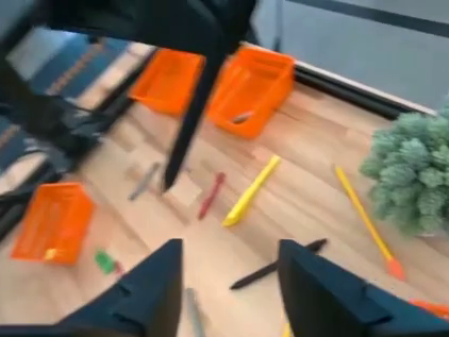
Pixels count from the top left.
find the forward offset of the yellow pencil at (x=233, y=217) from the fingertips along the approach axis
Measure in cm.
about 38.0 cm
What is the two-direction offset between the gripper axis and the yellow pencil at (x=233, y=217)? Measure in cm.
right by 3.7 cm; down by 16.1 cm
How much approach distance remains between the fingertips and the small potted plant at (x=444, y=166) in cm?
about 21.2 cm
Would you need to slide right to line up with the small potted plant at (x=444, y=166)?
yes
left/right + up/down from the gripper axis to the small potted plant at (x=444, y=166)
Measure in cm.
right by 21.5 cm; down by 3.2 cm
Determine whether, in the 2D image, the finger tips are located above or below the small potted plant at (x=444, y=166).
below
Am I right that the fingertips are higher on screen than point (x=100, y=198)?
no
